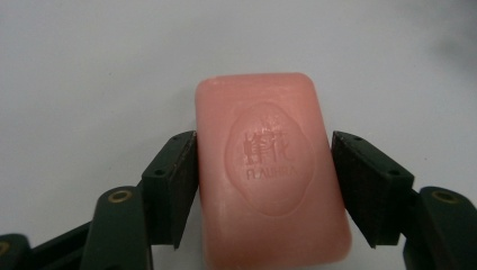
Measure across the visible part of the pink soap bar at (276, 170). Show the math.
Real size ≈ 4.5 cm
Edge pixels: (201, 175), (333, 167)
Size in the image = √((333 − 201)² + (175 − 167)²) = 132 px
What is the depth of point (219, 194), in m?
0.077
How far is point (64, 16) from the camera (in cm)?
14.4
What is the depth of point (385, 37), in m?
0.155
